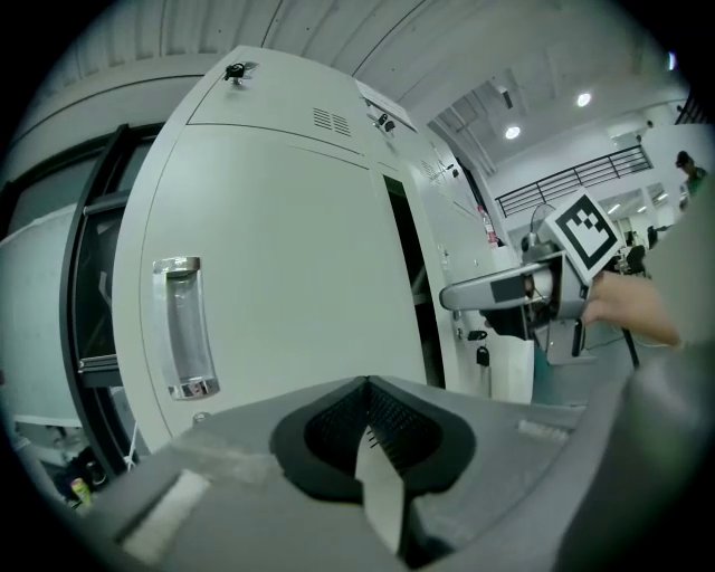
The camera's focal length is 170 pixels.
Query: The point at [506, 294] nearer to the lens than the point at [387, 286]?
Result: yes
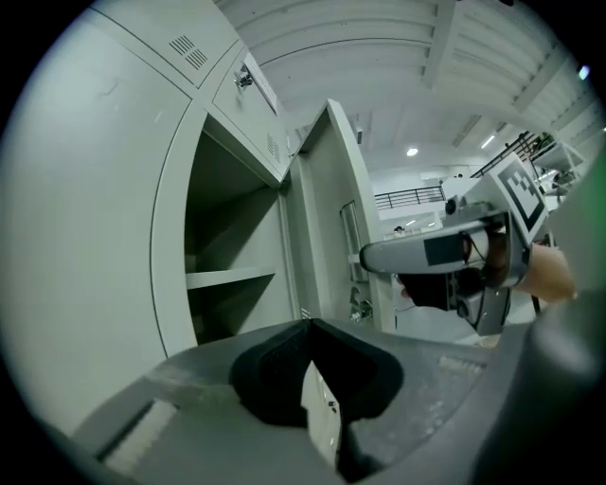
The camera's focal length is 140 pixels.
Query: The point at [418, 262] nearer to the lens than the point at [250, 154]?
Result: yes
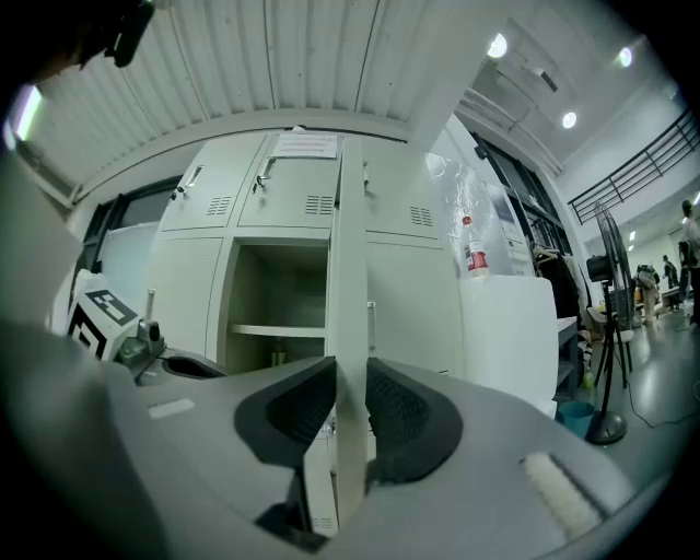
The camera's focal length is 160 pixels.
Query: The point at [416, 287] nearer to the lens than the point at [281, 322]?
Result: yes
